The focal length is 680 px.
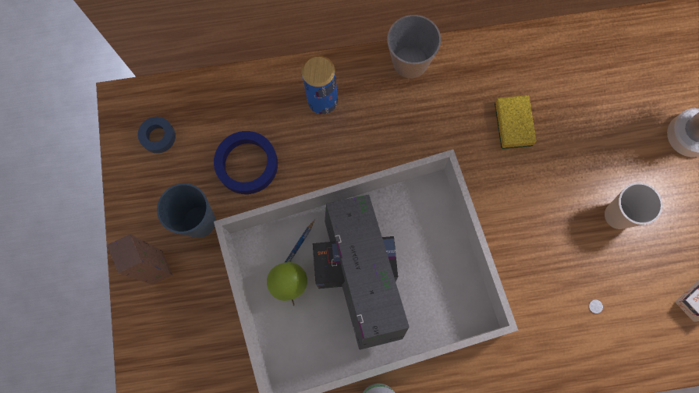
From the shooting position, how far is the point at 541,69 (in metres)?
1.200

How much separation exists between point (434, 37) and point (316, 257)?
422 mm

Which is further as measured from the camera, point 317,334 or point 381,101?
point 381,101

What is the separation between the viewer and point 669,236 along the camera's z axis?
1128 mm

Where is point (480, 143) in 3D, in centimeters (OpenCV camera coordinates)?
(22.6, -9.2, 117.1)

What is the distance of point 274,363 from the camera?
3.576ft

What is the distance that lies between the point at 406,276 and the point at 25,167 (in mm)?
1209

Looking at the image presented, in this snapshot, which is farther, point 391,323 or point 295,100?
point 295,100

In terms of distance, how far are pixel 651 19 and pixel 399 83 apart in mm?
470

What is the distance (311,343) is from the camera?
3.596 ft

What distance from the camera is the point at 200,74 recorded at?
1.210 metres

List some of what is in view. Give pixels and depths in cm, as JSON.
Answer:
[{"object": "pen", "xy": [299, 242], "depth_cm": 112.6}, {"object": "cup", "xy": [634, 206], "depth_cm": 111.8}, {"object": "coin", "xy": [595, 306], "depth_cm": 110.2}]

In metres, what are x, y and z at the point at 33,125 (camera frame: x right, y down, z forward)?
(-0.859, -0.194, 1.845)

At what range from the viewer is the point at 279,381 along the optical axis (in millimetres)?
1083

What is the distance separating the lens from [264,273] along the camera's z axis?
44.24 inches

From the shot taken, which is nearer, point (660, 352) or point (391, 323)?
point (391, 323)

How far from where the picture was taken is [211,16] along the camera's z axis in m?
1.313

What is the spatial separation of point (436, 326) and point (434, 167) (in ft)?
0.855
